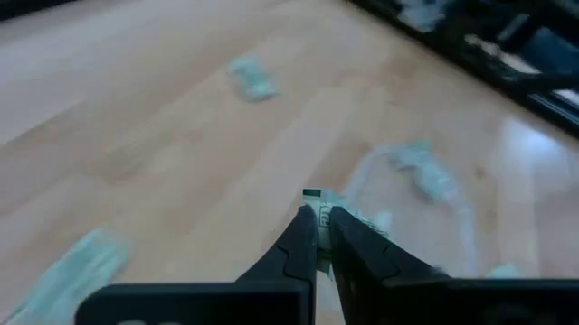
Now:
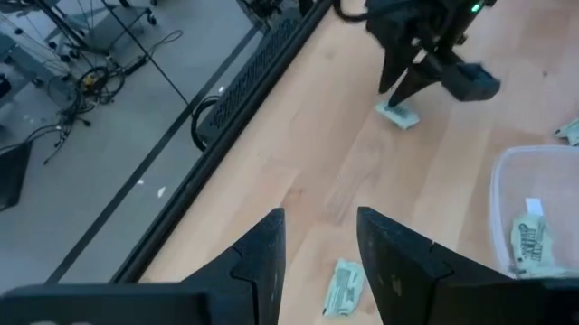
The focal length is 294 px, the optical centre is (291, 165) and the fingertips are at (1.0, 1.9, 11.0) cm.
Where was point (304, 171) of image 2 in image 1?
[88, 104]
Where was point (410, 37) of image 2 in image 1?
out of view
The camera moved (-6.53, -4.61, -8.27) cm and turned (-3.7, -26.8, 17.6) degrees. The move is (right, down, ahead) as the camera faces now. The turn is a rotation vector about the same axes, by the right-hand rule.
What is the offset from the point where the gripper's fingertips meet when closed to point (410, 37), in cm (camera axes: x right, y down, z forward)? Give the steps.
In image 1: out of view, so can't triangulate
Depth by eye ≈ 28.3 cm
Right of the camera ≈ 11.5 cm
Down from the camera ≈ -12.5 cm
From the fingertips = (right, down, depth) − fingertips = (11.5, -12.5, 28.3) − (1.0, 1.9, 11.0) = (10.5, -14.4, 17.3) cm
Between the fingers? no
